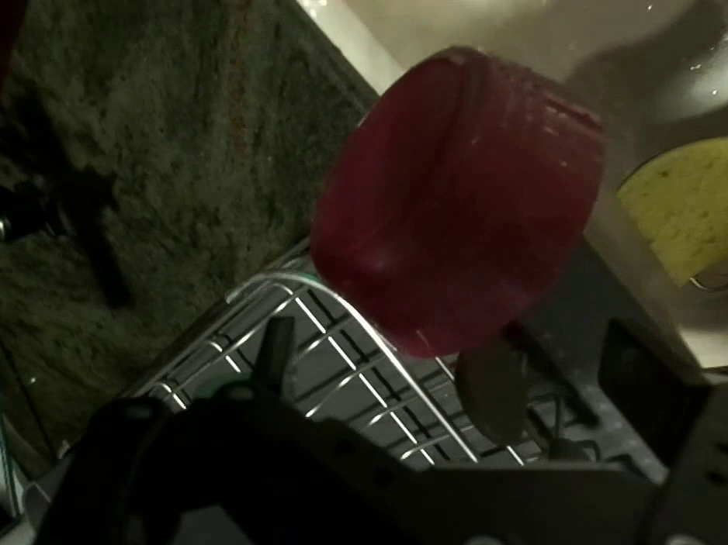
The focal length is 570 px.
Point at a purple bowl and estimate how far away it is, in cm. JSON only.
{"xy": [459, 201], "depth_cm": 16.5}
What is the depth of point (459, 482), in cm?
8.8
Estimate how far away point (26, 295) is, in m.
0.61
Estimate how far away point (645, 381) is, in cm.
13.7
